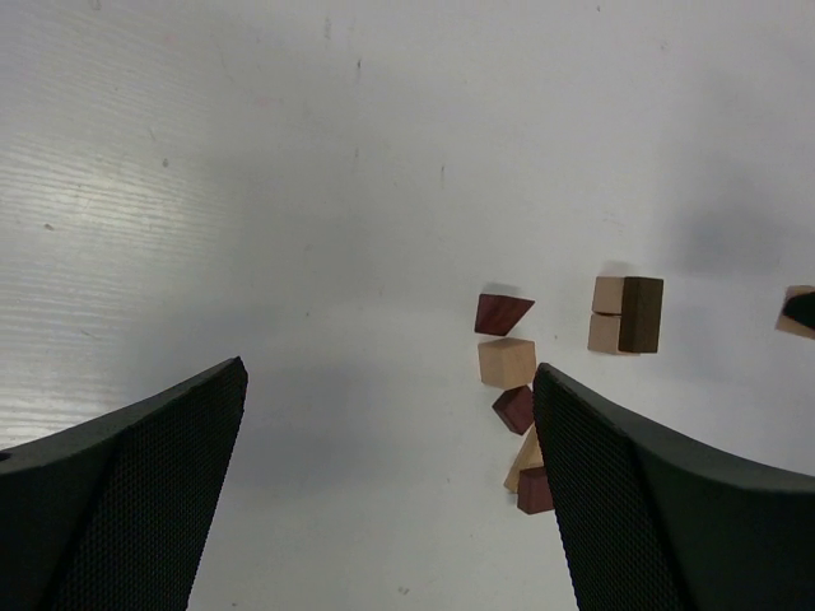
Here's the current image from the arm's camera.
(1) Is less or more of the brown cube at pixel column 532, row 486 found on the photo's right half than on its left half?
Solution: more
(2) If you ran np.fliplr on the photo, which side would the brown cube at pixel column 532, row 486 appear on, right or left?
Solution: left
